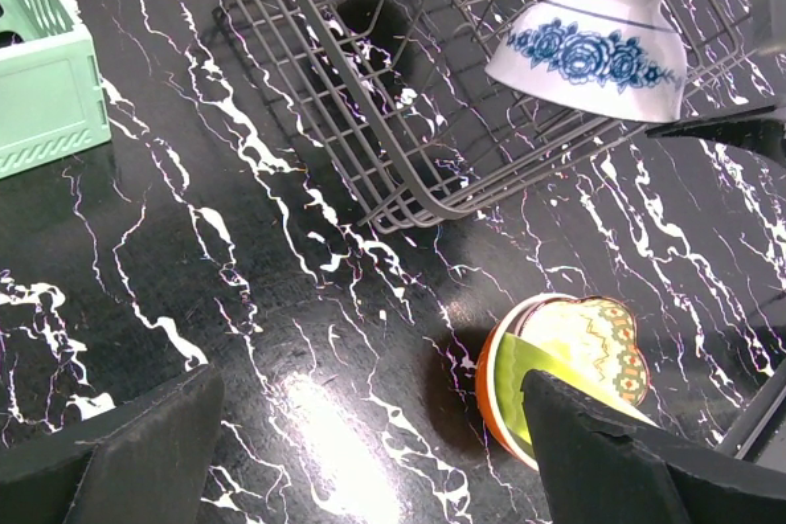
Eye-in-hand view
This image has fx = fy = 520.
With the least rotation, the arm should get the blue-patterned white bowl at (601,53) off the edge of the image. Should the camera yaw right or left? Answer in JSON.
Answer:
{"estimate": "left"}
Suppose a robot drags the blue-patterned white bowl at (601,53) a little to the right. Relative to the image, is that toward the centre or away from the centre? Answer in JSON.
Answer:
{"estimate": "away from the centre"}
